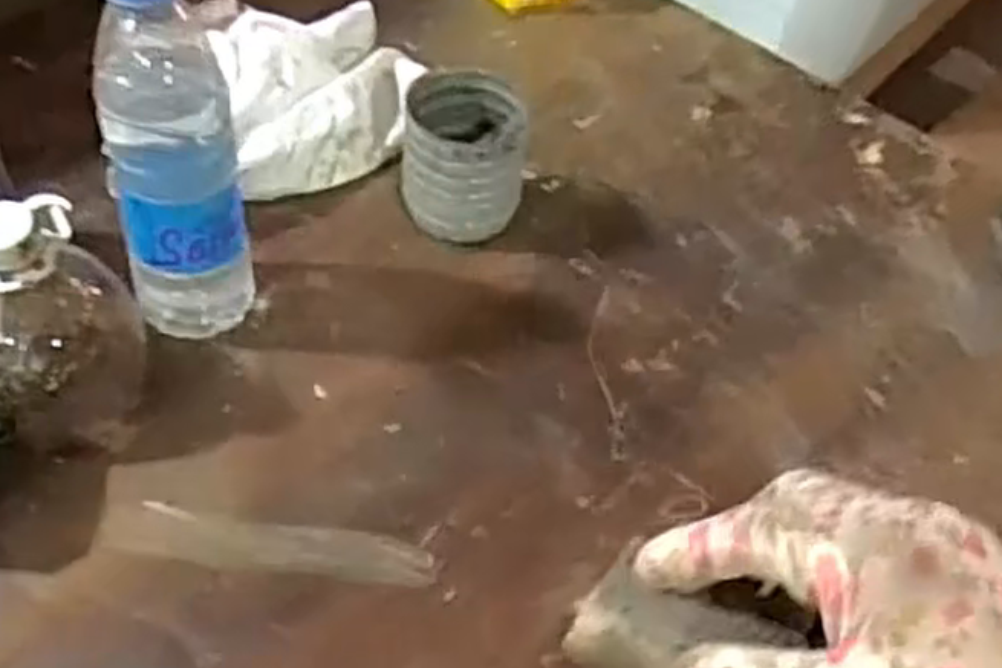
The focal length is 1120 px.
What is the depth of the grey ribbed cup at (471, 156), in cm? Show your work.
Edge pixels: (464, 69), (464, 244)
Real span ≈ 10.3 cm
Span in the image = 244 − 69 = 175 px
Distance from the camera = focal length × real span ÷ span in the image = 1120 × 10.3 ÷ 175 = 65.9 cm
